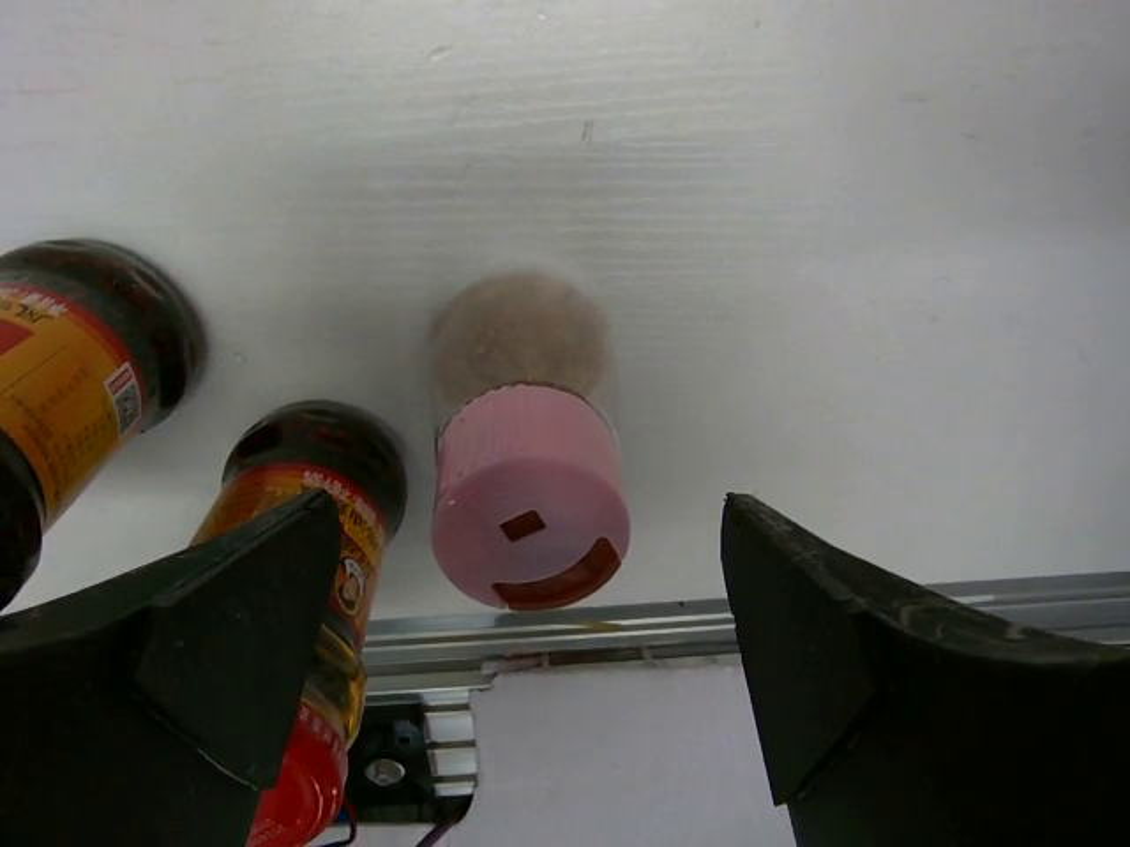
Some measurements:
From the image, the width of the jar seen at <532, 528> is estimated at 4 cm.
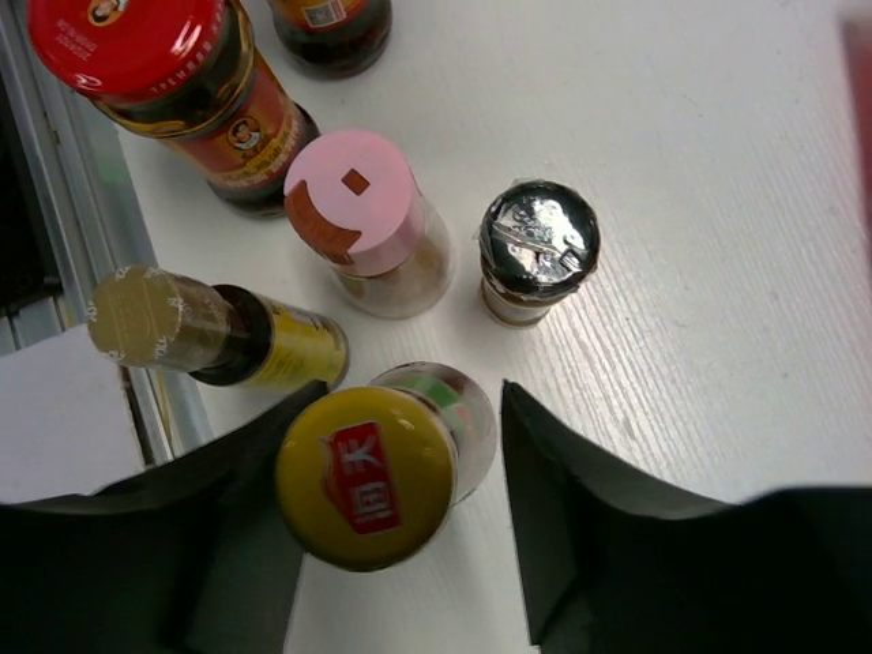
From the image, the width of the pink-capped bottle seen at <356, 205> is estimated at 4 cm.
